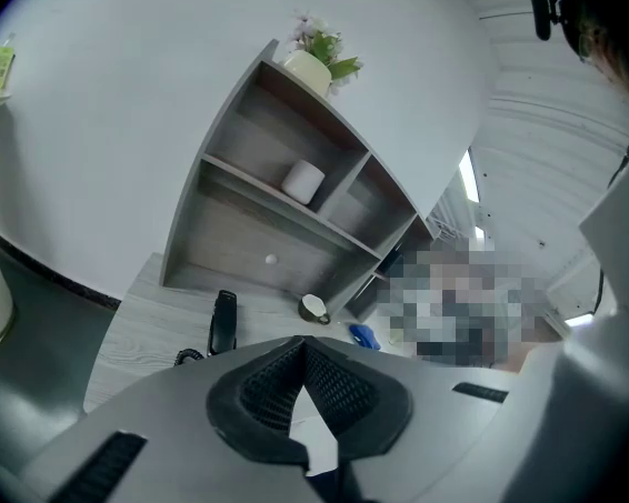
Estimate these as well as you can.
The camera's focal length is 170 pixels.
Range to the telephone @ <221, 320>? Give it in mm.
316 mm.
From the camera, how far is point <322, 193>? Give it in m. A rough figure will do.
0.46 m.
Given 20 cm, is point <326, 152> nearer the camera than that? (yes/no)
No.
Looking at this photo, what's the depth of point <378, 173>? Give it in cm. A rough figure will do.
47 cm.
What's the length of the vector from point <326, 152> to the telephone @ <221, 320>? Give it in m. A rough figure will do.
0.52 m.
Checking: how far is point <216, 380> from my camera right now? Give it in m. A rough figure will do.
0.05 m.
